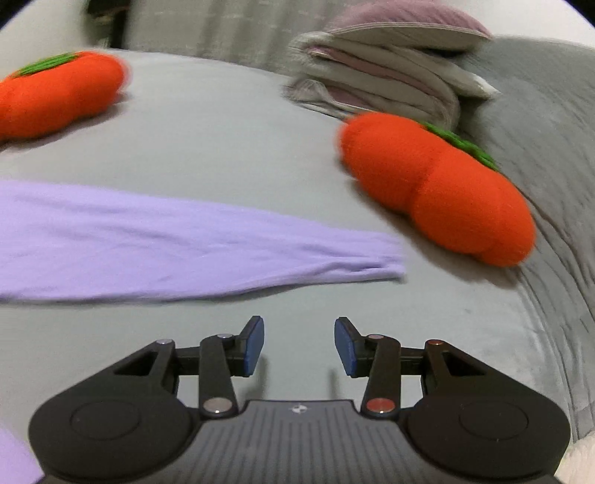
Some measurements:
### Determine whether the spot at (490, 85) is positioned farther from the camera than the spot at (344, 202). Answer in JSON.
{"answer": true}

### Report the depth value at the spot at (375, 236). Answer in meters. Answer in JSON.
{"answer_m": 0.326}

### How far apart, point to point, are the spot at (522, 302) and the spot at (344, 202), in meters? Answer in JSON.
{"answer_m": 0.321}

